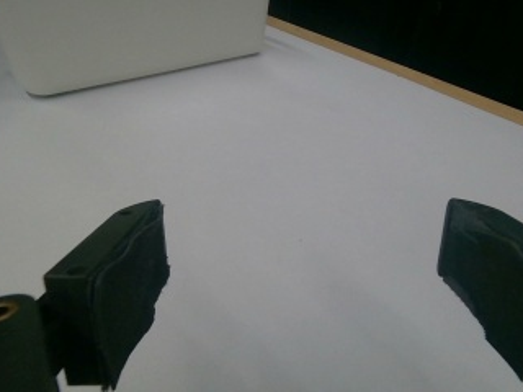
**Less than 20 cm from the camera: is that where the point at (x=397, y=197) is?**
No

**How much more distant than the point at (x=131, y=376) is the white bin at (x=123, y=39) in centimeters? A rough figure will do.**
18 cm

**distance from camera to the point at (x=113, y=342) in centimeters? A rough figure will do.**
7 cm

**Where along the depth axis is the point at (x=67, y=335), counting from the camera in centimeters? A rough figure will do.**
7 cm

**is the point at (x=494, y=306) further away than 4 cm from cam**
Yes

